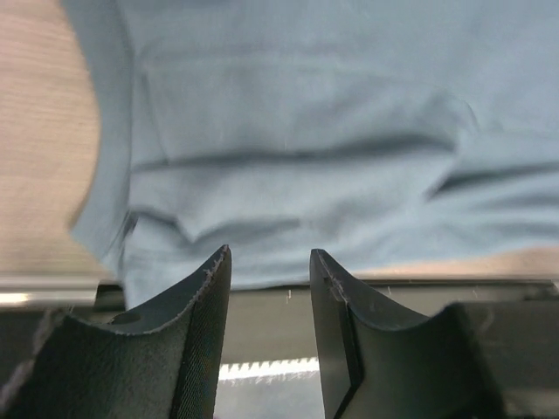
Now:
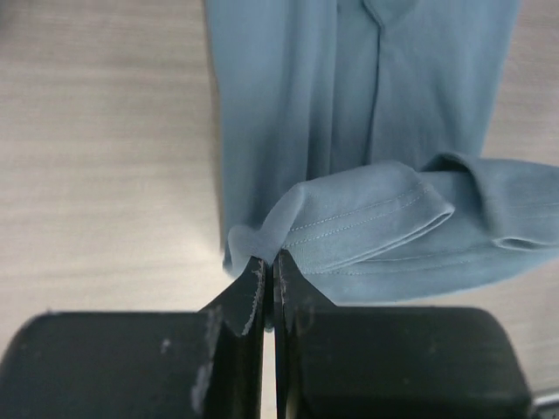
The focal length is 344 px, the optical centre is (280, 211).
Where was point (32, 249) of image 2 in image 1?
out of view
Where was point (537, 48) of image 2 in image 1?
out of view
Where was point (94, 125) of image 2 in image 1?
out of view
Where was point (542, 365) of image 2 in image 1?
out of view
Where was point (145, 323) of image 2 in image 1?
on the gripper
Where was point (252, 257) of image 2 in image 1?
on the gripper
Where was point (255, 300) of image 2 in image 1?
on the gripper
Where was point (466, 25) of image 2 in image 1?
out of view
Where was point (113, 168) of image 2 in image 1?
out of view
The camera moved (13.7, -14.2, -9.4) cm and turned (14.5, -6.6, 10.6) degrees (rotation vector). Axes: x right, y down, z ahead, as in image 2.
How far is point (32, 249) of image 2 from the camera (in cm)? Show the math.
Match in image 1: out of view, so can't triangulate
Depth by eye ~ 25.2 cm
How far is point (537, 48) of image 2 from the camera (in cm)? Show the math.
Match in image 1: out of view, so can't triangulate
Depth by eye ~ 29.7 cm
